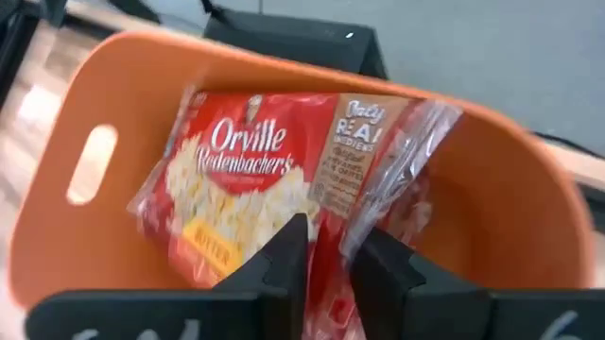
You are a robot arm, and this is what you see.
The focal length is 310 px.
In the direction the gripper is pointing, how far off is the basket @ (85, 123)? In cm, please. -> Something like 11.4cm.
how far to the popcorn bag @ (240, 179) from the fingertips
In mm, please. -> 62mm in a straight line.
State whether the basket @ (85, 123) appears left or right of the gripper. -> Left, that's it.
